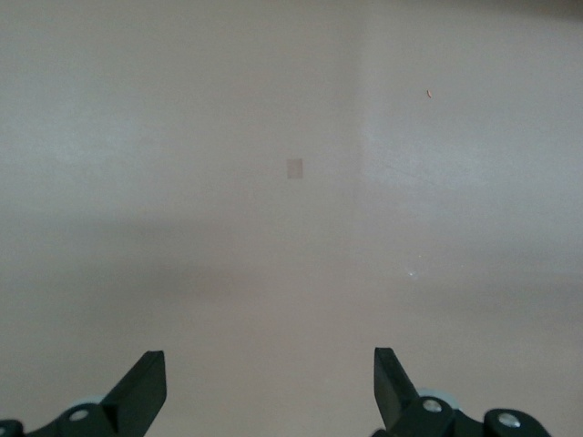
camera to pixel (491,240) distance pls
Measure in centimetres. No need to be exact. roughly 55 centimetres
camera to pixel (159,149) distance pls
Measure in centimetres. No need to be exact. roughly 52 centimetres
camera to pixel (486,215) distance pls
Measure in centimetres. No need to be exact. roughly 55 centimetres
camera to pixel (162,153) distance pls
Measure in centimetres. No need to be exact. roughly 53 centimetres
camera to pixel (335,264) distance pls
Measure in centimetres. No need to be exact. roughly 55 centimetres
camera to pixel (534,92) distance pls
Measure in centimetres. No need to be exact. roughly 53 centimetres
